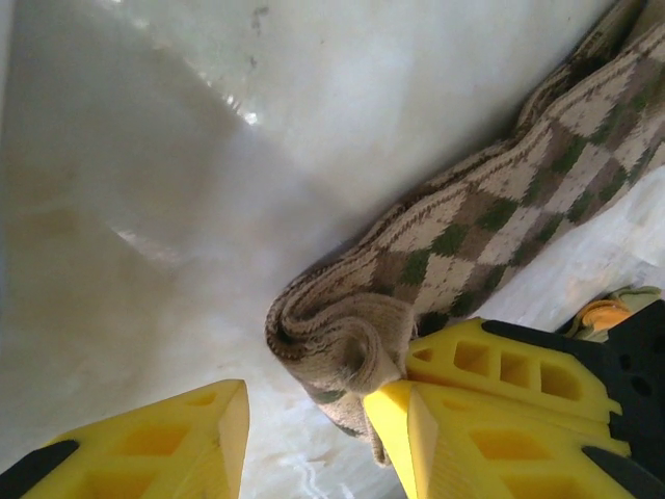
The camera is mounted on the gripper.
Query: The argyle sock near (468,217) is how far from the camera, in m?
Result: 0.110m from the camera.
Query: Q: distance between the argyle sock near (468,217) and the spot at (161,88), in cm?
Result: Somewhere around 8.2cm.
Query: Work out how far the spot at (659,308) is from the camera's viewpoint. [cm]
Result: 13.1cm, roughly.
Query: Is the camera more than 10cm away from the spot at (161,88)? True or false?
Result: false
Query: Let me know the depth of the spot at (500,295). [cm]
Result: The camera is 19.4cm from the spot at (500,295).
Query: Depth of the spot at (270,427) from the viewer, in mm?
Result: I'd estimate 140mm.
